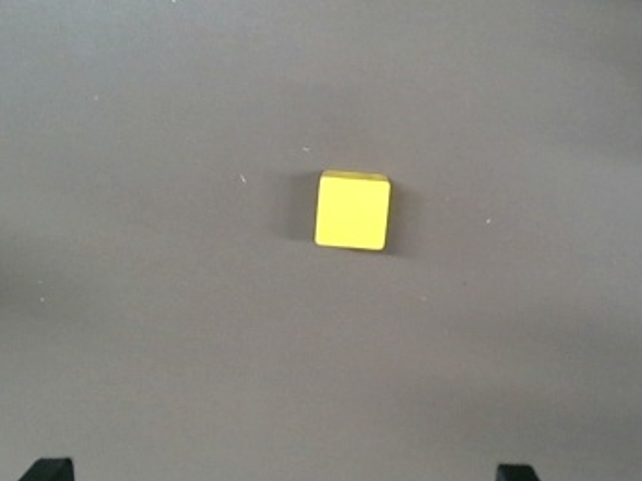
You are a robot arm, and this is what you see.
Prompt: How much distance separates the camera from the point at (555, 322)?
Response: 56.4 cm

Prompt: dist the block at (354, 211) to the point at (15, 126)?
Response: 27.7 cm

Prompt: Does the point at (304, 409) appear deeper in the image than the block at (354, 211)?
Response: yes

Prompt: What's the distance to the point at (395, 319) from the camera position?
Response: 57.3 cm

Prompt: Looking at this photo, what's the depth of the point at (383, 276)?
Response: 56.7 cm

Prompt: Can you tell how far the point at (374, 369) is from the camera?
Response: 58.2 cm

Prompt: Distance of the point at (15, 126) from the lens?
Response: 56.3 cm

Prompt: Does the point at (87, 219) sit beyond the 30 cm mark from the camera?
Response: yes

